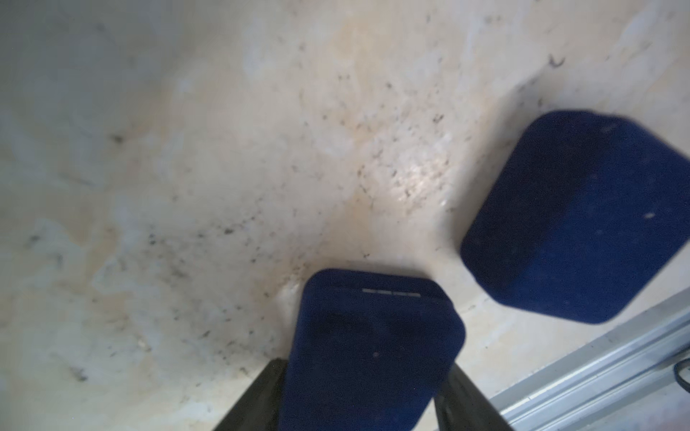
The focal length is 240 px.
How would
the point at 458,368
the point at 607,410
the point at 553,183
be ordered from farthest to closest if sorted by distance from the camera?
1. the point at 607,410
2. the point at 458,368
3. the point at 553,183

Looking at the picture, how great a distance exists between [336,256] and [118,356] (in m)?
0.081

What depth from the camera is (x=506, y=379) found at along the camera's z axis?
131mm

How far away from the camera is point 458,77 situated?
0.062m

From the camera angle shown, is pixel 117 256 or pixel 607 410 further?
pixel 607 410

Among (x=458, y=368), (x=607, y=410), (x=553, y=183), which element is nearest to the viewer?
(x=553, y=183)

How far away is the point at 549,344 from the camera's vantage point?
4.87 inches

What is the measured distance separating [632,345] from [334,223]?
0.184 meters

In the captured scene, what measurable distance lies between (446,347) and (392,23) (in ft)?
0.256

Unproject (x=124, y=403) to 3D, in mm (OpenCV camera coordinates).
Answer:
(-88, 63, 92)

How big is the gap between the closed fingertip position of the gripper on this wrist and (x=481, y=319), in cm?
5.9

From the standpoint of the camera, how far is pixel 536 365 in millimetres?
130

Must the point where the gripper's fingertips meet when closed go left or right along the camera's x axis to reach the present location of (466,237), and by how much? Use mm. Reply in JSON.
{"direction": "right", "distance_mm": 39}

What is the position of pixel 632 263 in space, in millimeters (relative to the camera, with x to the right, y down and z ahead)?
(79, 9, 67)

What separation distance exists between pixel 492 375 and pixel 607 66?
5.12 inches

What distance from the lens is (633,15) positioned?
63 mm

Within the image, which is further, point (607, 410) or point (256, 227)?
point (607, 410)

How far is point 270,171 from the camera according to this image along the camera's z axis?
0.212 feet

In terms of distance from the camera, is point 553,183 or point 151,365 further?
point 151,365

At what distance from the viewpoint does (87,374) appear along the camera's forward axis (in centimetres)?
8.3

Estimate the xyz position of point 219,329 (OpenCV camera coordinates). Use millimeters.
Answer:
(-47, 33, 84)

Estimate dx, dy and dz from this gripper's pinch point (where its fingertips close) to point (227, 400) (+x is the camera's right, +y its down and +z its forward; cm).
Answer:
(-5.3, 1.7, 0.6)

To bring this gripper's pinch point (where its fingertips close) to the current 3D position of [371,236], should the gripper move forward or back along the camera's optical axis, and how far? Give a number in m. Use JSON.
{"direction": "back", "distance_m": 0.017}

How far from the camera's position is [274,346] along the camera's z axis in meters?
0.092

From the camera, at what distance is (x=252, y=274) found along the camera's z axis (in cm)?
7.7

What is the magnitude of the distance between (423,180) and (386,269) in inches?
1.24

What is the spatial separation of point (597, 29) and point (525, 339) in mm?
116
